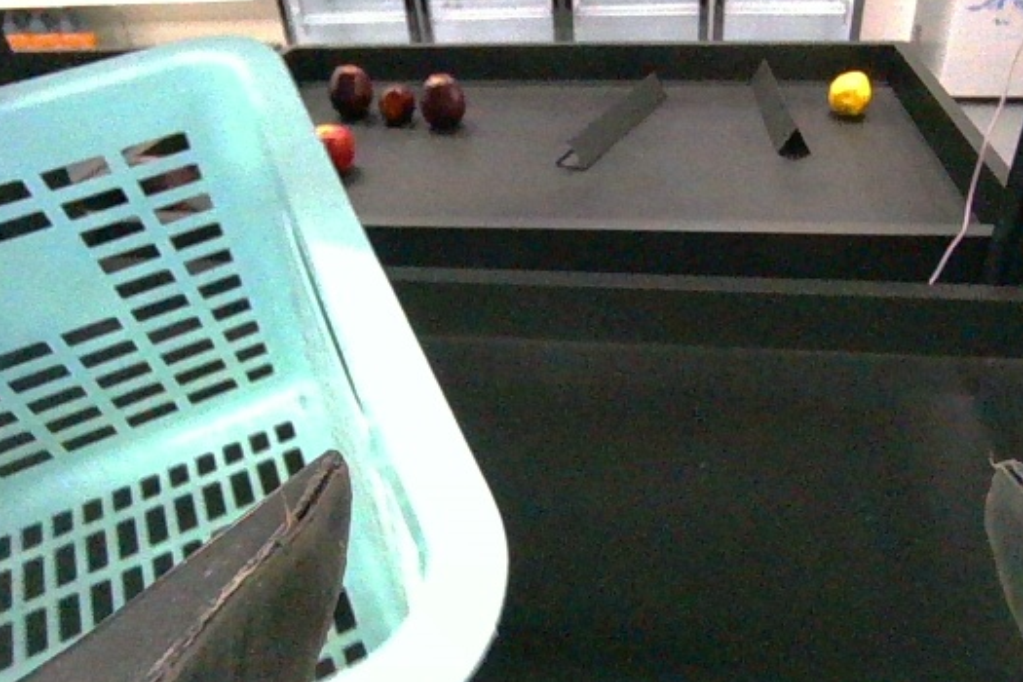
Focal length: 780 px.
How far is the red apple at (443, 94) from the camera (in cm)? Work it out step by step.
Actual size ≈ 9.1 cm
Edge pixels: (443, 75), (443, 129)
Apparent size = 129 − 75 = 54 px
Distance from the camera = focal length × actual size ÷ apparent size = 780 × 9.1 ÷ 54 = 131.4 cm
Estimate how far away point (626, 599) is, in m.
0.559
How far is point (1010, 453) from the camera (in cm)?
68.2
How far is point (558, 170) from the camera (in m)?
1.171
